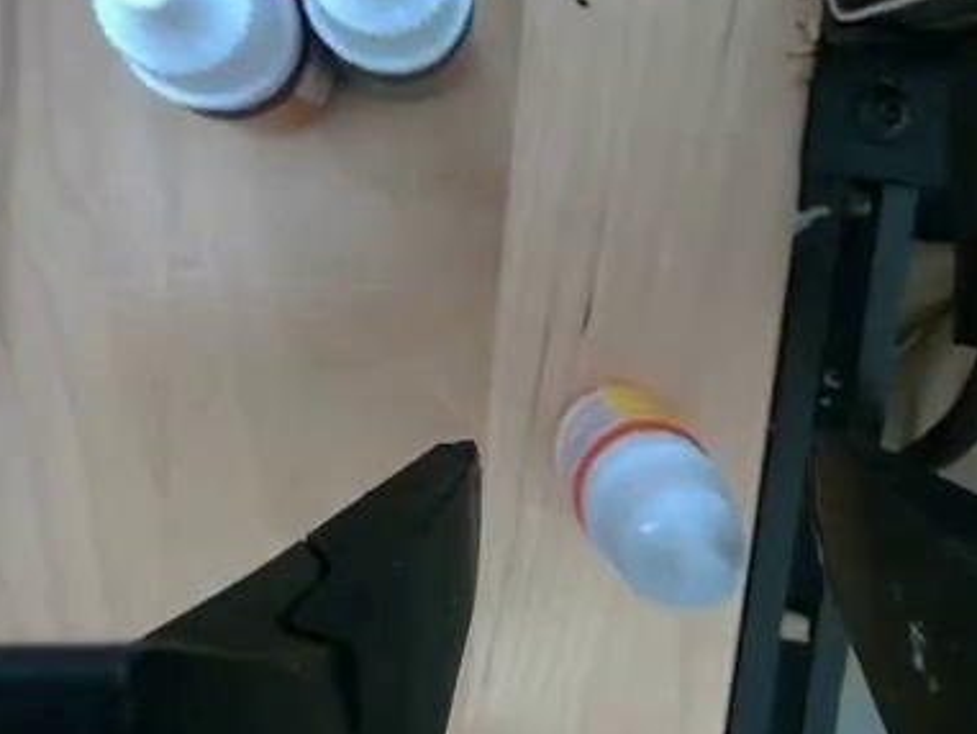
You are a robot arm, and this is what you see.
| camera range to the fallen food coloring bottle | 9.2cm |
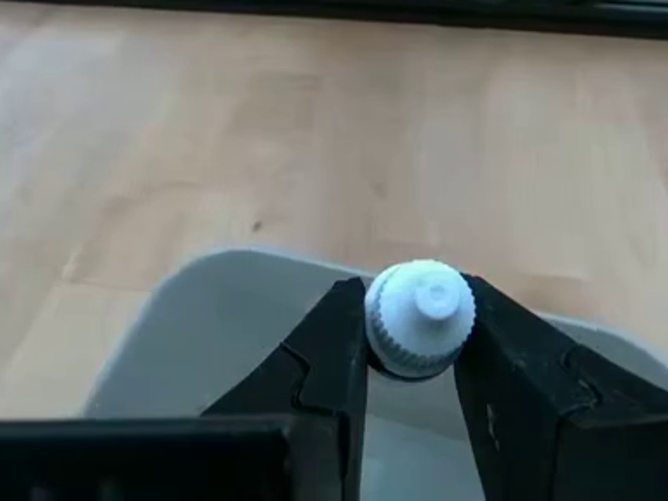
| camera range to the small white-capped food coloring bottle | 8.2cm |
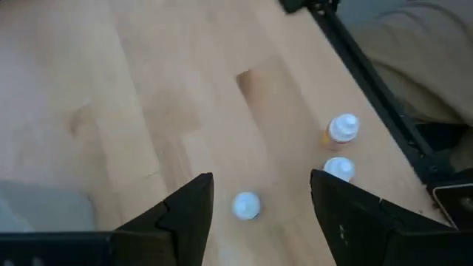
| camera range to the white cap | 14.9cm |
